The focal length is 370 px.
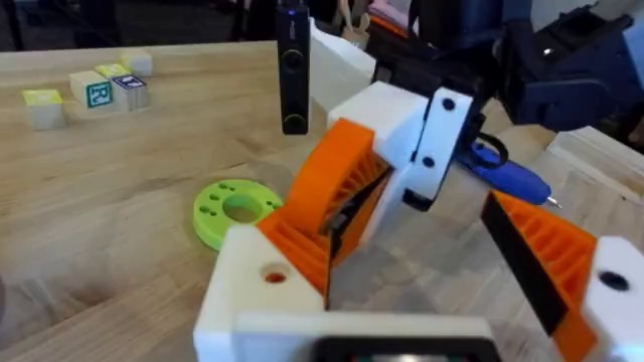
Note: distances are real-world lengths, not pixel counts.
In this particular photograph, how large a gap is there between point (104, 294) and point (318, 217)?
21.4 cm

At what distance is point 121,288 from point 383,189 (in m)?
0.210

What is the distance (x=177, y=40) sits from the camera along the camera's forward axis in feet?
8.214

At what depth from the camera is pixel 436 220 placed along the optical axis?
450 millimetres

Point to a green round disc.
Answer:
(236, 209)

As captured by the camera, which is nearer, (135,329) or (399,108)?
(399,108)

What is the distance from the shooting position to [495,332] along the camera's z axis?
1.117 feet

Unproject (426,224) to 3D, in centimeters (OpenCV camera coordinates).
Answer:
(12.8, 4.8, 43.7)

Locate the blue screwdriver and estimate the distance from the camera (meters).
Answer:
[508, 179], 0.532 meters

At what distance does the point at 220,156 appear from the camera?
0.429m

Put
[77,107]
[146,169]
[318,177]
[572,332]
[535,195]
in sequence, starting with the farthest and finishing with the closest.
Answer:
[535,195]
[77,107]
[146,169]
[318,177]
[572,332]

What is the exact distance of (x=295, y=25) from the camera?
28.4cm

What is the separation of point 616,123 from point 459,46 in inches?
62.52

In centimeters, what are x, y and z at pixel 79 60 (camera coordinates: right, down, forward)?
(-33.2, -17.2, 50.8)

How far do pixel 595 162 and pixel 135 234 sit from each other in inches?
30.57

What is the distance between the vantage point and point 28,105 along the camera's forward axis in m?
0.372

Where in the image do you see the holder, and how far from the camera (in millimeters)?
(209, 213), 333 millimeters

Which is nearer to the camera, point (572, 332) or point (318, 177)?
point (572, 332)

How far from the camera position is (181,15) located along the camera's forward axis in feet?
9.517

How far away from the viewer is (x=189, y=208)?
354 mm
